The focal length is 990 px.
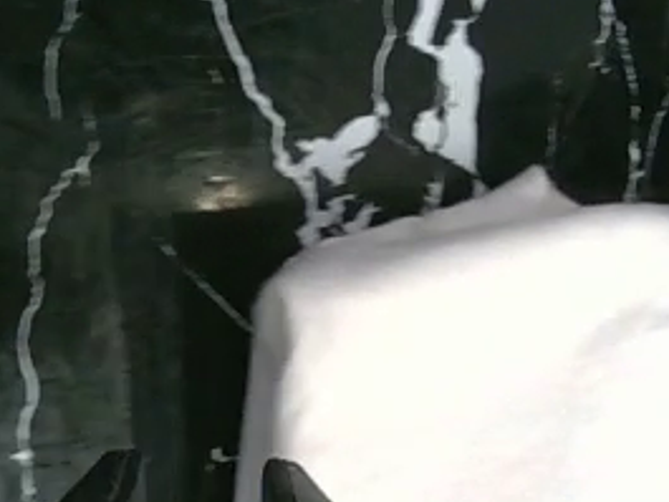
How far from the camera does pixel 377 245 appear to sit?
0.624ft

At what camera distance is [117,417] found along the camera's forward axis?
18.5cm

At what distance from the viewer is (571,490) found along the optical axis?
0.745 ft

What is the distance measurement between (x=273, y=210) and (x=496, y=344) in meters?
0.052

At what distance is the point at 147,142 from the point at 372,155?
0.051 metres

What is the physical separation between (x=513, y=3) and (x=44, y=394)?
12.9 centimetres

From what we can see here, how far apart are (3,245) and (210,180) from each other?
1.64 inches

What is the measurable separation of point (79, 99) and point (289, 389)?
6.2 cm

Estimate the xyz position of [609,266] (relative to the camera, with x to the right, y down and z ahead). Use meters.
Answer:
(0.058, 0.004, 0.218)

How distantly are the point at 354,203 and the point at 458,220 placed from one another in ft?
0.073

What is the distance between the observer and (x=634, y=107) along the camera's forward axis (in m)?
0.253

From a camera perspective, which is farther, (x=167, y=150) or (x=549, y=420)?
(x=549, y=420)

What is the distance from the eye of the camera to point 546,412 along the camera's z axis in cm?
21.6

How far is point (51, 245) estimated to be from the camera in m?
0.170

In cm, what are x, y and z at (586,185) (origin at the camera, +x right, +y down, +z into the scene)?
(6.0, -1.5, 25.0)

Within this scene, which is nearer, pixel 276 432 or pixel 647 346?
pixel 276 432

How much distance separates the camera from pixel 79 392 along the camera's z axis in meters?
0.179

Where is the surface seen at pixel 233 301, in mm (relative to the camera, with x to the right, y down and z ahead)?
(-20, 10, 195)

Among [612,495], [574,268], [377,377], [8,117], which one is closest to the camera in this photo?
[8,117]

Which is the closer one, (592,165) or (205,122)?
(205,122)

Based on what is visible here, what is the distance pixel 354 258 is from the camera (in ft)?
0.600

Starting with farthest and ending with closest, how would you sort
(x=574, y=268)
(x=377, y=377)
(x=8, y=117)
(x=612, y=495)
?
(x=612, y=495)
(x=574, y=268)
(x=377, y=377)
(x=8, y=117)

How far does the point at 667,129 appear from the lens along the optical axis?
0.263 m
